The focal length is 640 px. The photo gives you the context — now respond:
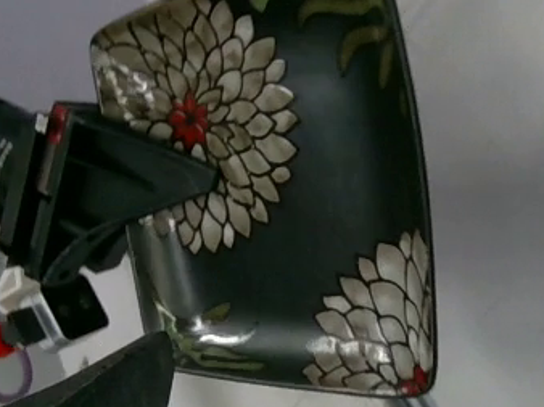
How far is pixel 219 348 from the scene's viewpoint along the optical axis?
33.5 centimetres

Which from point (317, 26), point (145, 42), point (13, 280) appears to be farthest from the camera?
point (13, 280)

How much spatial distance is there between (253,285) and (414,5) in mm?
276

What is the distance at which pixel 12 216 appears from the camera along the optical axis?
356 mm

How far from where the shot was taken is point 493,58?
0.421 metres

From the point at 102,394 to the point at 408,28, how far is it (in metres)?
0.432

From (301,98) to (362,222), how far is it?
6.4 cm

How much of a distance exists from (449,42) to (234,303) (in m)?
0.254

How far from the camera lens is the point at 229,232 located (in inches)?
12.93

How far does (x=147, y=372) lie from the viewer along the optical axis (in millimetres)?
136

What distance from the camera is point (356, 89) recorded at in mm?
274

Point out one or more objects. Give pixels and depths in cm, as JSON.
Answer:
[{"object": "held plate", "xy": [277, 180], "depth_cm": 30.9}]

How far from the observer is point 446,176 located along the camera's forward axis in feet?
1.478

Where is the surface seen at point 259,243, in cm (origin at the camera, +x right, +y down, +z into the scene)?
(-0.5, 2.0, 31.8)

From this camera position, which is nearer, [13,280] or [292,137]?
[292,137]

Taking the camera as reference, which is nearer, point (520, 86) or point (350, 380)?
point (350, 380)

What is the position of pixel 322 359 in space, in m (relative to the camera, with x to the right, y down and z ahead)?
(0.023, 0.072, 0.289)

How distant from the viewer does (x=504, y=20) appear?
415mm
